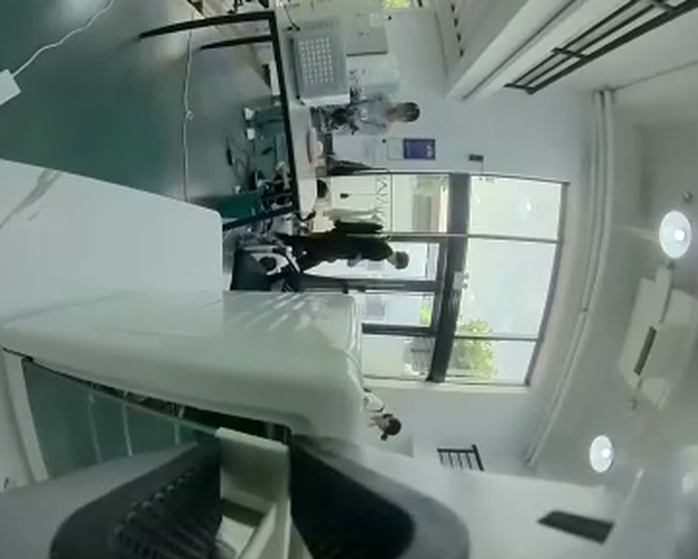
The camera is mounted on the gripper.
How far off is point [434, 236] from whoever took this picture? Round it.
486 cm

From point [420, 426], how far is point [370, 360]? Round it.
160 cm

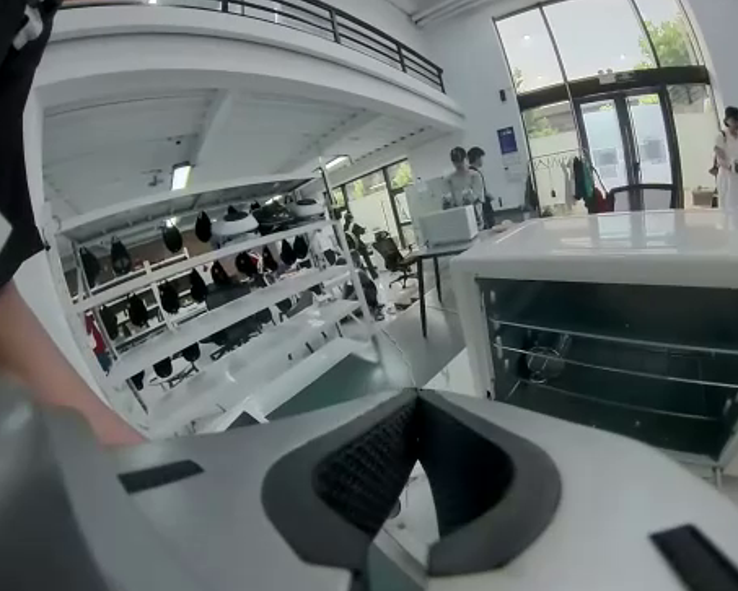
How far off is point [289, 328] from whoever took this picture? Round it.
243 cm

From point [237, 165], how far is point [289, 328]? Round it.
343 cm

